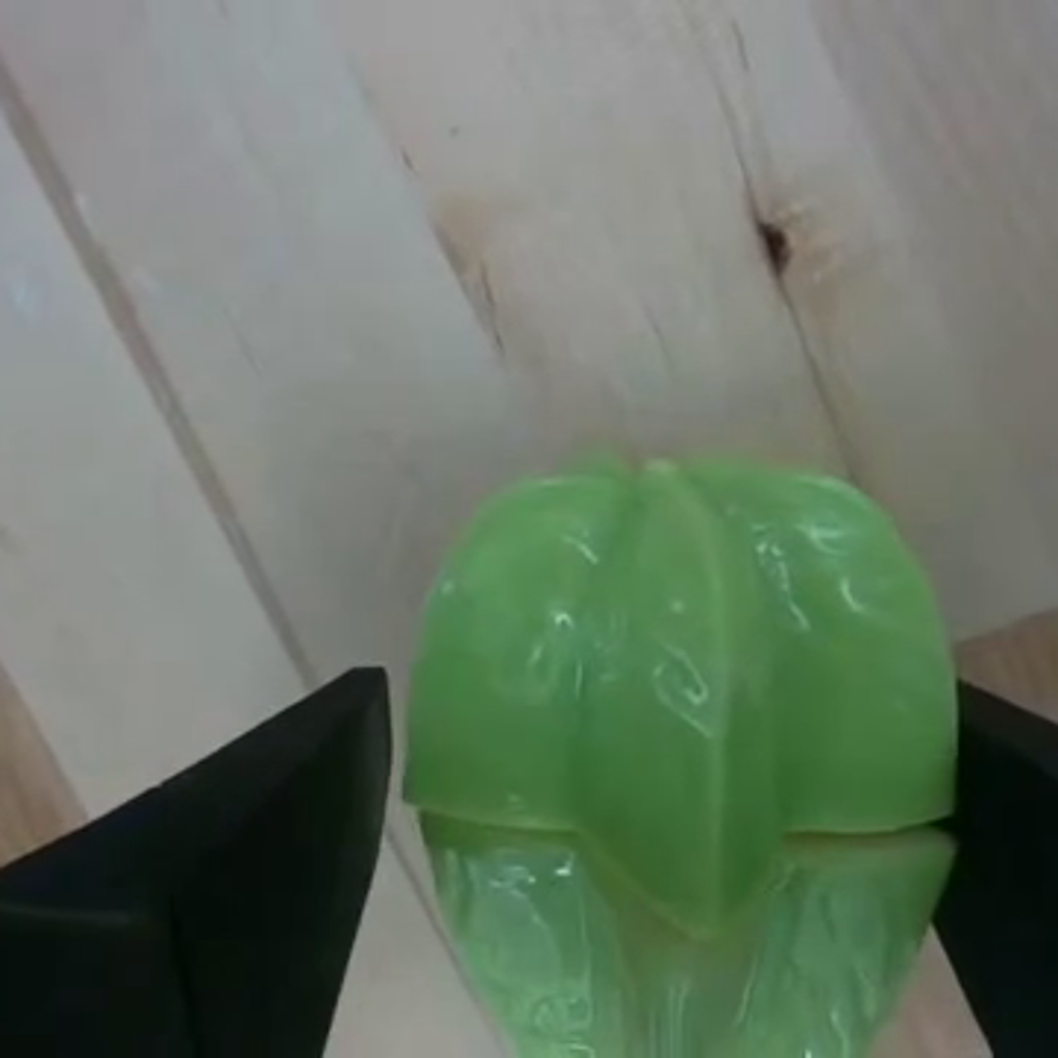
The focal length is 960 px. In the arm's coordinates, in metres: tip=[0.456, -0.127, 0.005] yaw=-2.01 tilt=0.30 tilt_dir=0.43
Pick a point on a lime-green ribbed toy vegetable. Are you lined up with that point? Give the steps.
Lime-green ribbed toy vegetable: pixel (686, 703)
Spot straight below the gripper: (623, 705)
Offset right in the image: about 0.009 m
Offset up in the image: about 0.010 m
Image right, in the arm's axes = (cos(yaw), sin(yaw)) = (cos(-2.01), sin(-2.01)) = (-0.425, -0.905)
Image up, in the arm's axes = (-sin(yaw), cos(yaw)) = (0.905, -0.425)
Move = offset right * image right + offset up * image up = 0.009 * (-0.425, -0.905) + 0.010 * (0.905, -0.425) = (0.005, -0.012) m
Target = tip + move = (0.456, -0.127) + (0.005, -0.012) = (0.461, -0.139) m
Distance to move = sqrt(0.005^2 + (-0.012)^2) = 0.013 m
Lined up (within 0.02 m)? 0.013 < 0.02, so yes
